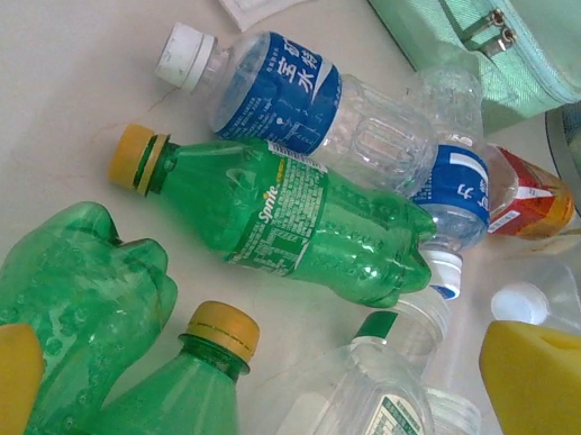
> If paper is unrolled rightward across the image from beyond both, which of the crushed green bottle at (96, 295) or the green Sprite bottle at (280, 215) vanishes under it second?
The green Sprite bottle
> Rotate the picture 90 degrees clockwise. Does the crushed green bottle at (96, 295) end up above or below the green Sprite bottle at (280, 215)?
Above
> If the image is revealed gradually from the bottom up, which of the crushed green bottle at (96, 295) or the green Sprite bottle at (280, 215) appears last?
The green Sprite bottle
